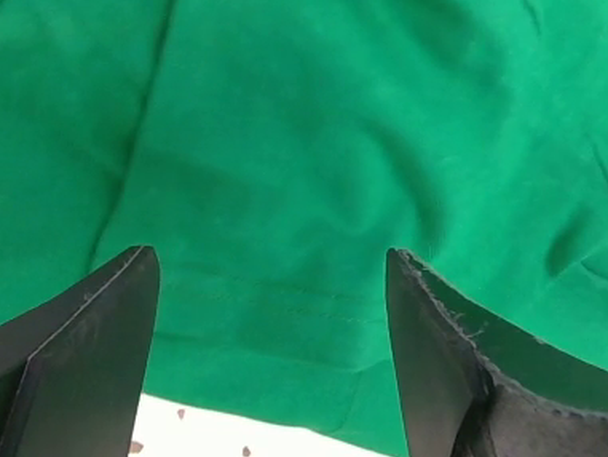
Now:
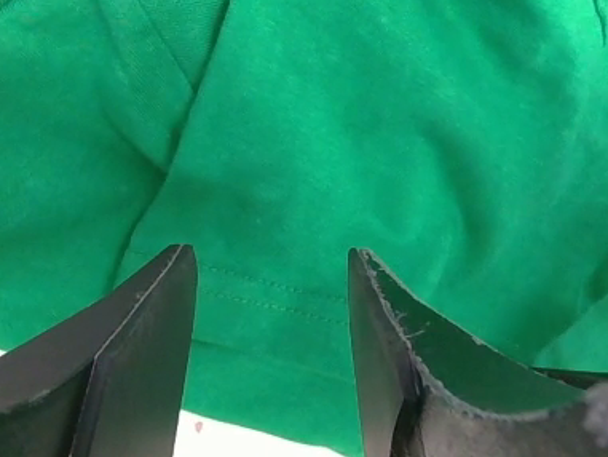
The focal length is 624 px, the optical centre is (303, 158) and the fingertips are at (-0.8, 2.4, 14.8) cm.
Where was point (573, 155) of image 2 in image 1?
[516, 142]
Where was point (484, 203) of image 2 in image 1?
[432, 192]
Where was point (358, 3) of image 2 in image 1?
[291, 14]
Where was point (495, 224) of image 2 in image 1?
[446, 211]
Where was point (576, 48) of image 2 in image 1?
[507, 42]
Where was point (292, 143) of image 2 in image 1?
[242, 146]
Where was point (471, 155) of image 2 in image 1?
[413, 148]
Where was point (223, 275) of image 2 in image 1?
[188, 273]
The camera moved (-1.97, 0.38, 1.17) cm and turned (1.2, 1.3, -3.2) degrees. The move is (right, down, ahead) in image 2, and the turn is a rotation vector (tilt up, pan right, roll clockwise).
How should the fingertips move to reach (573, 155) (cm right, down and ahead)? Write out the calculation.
Same point in image 1: (516, 142)
Lens distortion: small
With the camera's turn undone = (516, 142) rotated by (-1.2, -1.3, 3.2) degrees = (500, 167)
Disparity in x = 500 - 573 = -73 px
Pixels from centre = 500 - 303 = 197 px
Depth = (focal length * move right - pixels from centre * move ahead) / disparity = (624 * (-1.97) - 197 * 1.17) / (-73) = (-1229.28 - 230.49) / (-73) = -1459.77 / (-73) = 20.0 cm
Right of the camera = (x - centre x) * depth / focal length = (573 - 303) * 20.0 / 624 = 8.7 cm
Down from the camera = (y - centre y) * depth / focal length = (155 - 158) * 20.0 / 624 = -0.1 cm
From the fingertips = (right, down, depth) - fingertips = (8.7, -0.1, 20.0) - (-0.8, 2.4, 14.8) = (9.5, -2.5, 5.2) cm
Between the fingers? no
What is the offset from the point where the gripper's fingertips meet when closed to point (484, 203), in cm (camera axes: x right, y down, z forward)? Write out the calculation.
Same point in image 1: (432, 192)
Lens distortion: small
With the camera's turn undone = (432, 192) rotated by (-1.2, -1.3, 3.2) degrees = (415, 212)
Disparity in x = 415 - 484 = -69 px
Pixels from centre = 415 - 303 = 112 px
Depth = (focal length * move right - pixels from centre * move ahead) / disparity = (624 * (-1.97) - 112 * 1.17) / (-69) = (-1229.28 - 131.04) / (-69) = -1360.32 / (-69) = 19.7 cm
Right of the camera = (x - centre x) * depth / focal length = (484 - 303) * 19.7 / 624 = 5.7 cm
Down from the camera = (y - centre y) * depth / focal length = (203 - 158) * 19.7 / 624 = 1.4 cm
From the fingertips = (right, down, depth) - fingertips = (5.7, 1.4, 19.7) - (-0.8, 2.4, 14.8) = (6.5, -1.0, 4.9) cm
Between the fingers? no
